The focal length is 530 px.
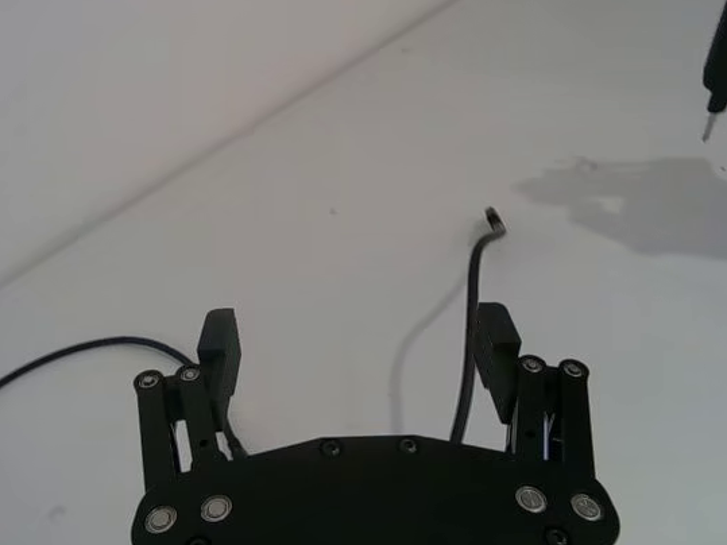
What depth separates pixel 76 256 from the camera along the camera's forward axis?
1.465 ft

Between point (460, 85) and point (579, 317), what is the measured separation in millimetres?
301

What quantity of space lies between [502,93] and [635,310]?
269 millimetres

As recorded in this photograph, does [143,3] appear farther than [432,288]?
Yes

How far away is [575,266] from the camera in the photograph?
32.1 centimetres

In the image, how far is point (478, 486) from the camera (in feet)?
0.340

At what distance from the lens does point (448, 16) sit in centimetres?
64.8

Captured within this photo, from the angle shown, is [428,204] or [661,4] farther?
[661,4]

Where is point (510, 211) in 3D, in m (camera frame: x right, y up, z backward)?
(0.100, 0.042, -0.369)

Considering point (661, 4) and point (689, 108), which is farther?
point (661, 4)

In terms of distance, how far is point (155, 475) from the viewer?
0.116 m

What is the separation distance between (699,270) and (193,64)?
17.07 inches

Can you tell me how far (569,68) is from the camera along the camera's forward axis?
0.495 m

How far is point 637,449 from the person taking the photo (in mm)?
235

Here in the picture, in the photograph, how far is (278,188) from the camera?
1.490ft

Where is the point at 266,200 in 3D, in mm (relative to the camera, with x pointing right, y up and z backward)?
(-81, 60, -444)

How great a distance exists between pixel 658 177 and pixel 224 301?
304 mm
